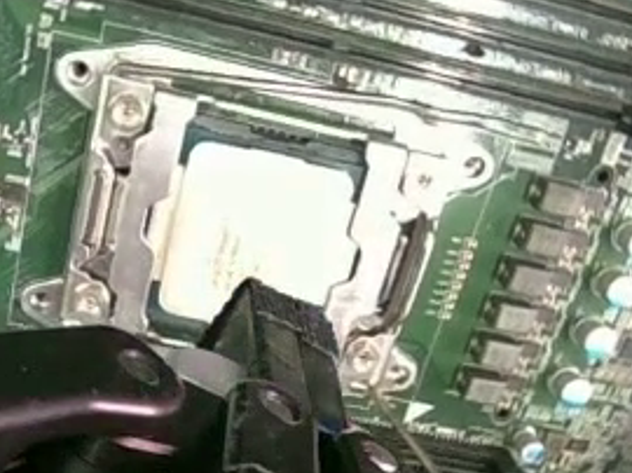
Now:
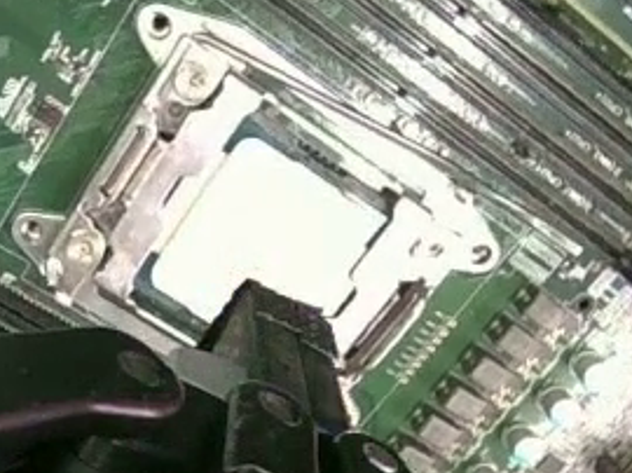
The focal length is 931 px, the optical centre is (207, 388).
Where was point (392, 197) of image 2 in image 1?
[360, 146]
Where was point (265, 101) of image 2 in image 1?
[202, 103]
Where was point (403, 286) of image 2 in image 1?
[407, 227]
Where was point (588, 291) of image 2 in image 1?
[602, 162]
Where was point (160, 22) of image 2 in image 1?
[79, 69]
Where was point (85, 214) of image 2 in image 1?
[79, 269]
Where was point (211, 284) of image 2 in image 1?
[219, 292]
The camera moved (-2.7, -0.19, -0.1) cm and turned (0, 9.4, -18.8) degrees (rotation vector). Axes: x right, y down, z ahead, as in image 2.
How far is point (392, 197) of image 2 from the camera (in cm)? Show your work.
Match in image 1: (360, 146)
Lens distortion: small
With the camera's turn undone = (360, 146) rotated by (0, -9.4, 18.8) degrees = (277, 187)
Disparity in x = 277 - 392 = -115 px
Pixels from centre = 277 - 207 = 70 px
Depth = (focal length * move right - pixels from centre * move ahead) / disparity = (931 * (-2.7) - 70 * (-0.1)) / (-115) = (-2513.7 - (-7)) / (-115) = -2506.7 / (-115) = 21.8 cm
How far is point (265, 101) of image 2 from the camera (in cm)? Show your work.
Match in image 1: (202, 103)
Lens distortion: small
With the camera's turn undone = (202, 103) rotated by (0, -9.4, 18.8) degrees = (144, 90)
Disparity in x = 144 - 265 = -121 px
Pixels from centre = 144 - 207 = -63 px
Depth = (focal length * move right - pixels from centre * move ahead) / disparity = (931 * (-2.7) - (-63) * (-0.1)) / (-121) = (-2513.7 - 6.3) / (-121) = -2520 / (-121) = 20.8 cm
